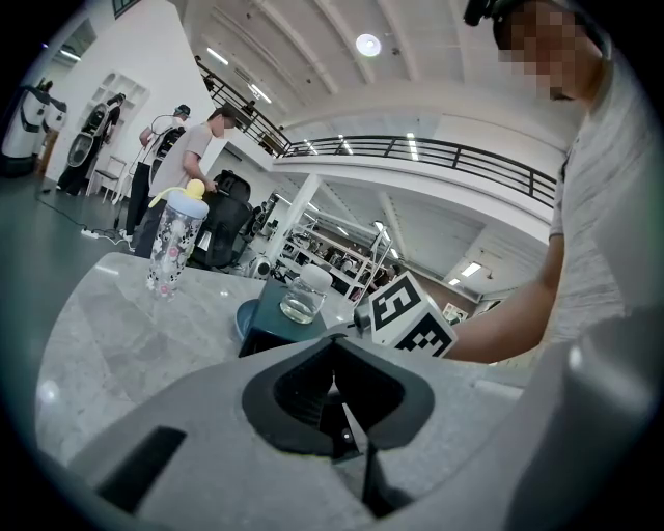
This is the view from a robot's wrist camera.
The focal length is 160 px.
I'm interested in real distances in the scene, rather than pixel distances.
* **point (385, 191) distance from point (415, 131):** 1.8m.
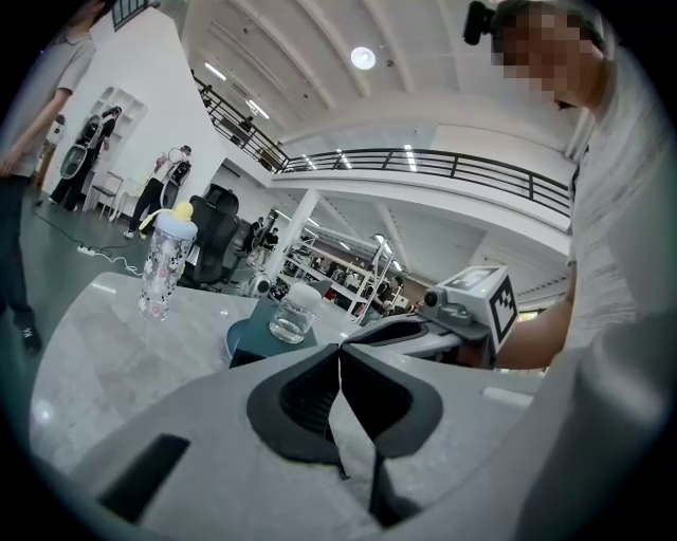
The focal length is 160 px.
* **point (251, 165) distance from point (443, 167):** 4.9m.
